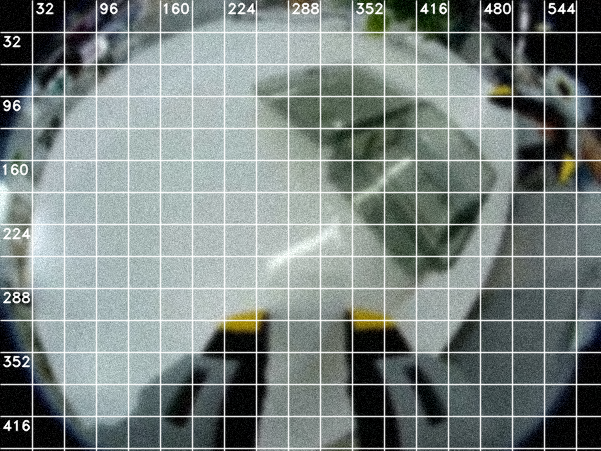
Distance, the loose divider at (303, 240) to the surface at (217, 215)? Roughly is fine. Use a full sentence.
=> The estimated distance from the surface at (217, 215) to the loose divider at (303, 240) is 3 in.
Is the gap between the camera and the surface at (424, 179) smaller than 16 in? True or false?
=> True.
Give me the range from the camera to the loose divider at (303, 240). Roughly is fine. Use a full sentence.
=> From the viewpoint of this photo, the loose divider at (303, 240) is 6 in away.
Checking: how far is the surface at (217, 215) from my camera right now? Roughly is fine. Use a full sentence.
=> From where the picture was taken, the surface at (217, 215) is about 6 in away.
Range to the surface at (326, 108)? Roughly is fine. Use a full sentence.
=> The surface at (326, 108) lies at roughly 6 in from the camera.
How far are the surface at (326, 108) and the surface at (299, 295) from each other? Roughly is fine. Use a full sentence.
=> The surface at (299, 295) lies at a distance from the surface at (326, 108) of about 6 in.
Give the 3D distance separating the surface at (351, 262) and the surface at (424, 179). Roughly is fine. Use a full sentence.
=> The surface at (351, 262) and the surface at (424, 179) sit about 5 in from each other.
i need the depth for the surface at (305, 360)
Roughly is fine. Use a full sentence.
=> In this image, the depth of the surface at (305, 360) is roughly 4 in.
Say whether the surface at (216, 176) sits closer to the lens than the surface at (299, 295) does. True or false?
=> False.
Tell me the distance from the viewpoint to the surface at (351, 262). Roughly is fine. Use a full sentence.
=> The depth of the surface at (351, 262) is 5 in.
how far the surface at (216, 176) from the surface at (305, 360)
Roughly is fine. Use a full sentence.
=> The segment joining the surface at (216, 176) and the surface at (305, 360) has a length of 6 in.
